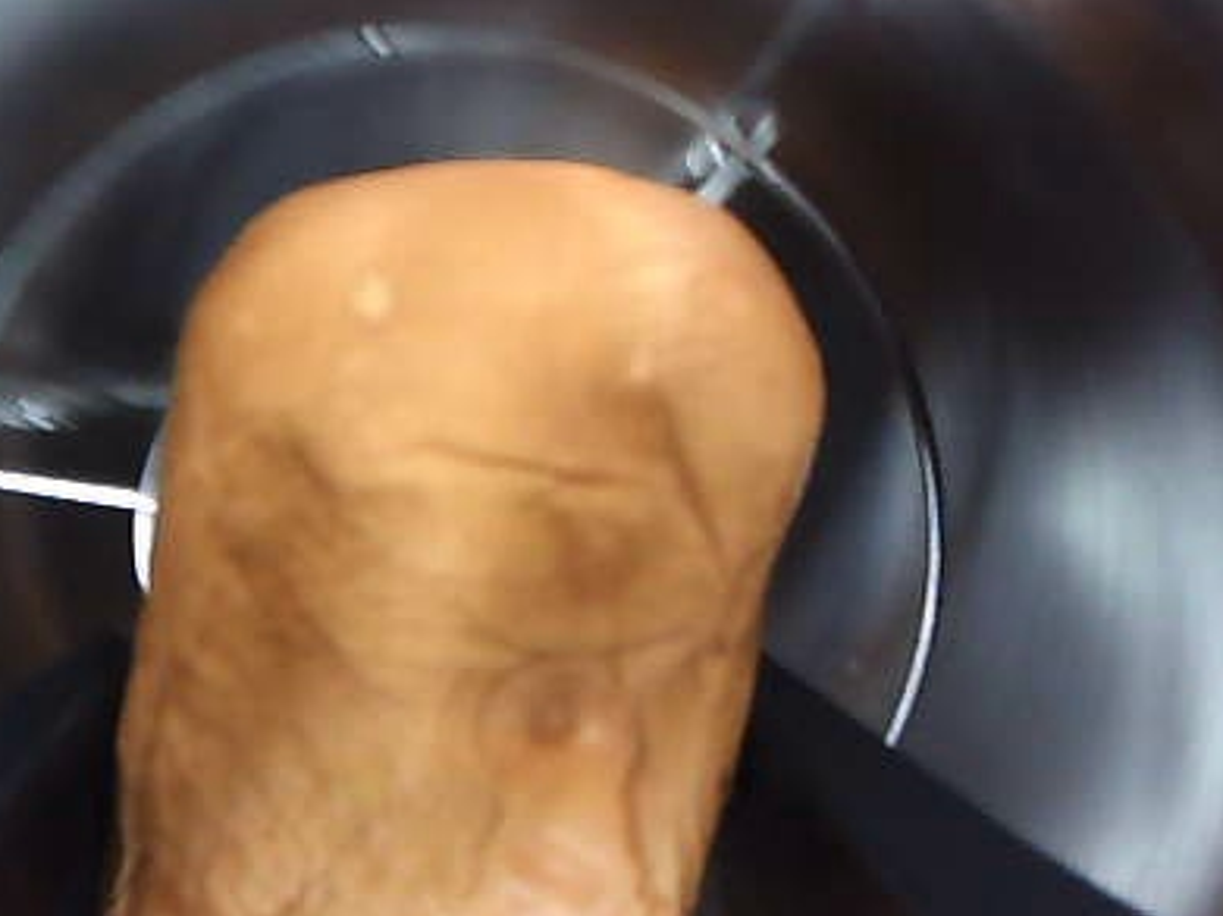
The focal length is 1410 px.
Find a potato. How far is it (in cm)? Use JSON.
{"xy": [459, 644], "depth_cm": 8.6}
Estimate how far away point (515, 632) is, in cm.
8.6
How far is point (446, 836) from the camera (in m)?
0.087
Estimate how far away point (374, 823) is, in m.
0.088
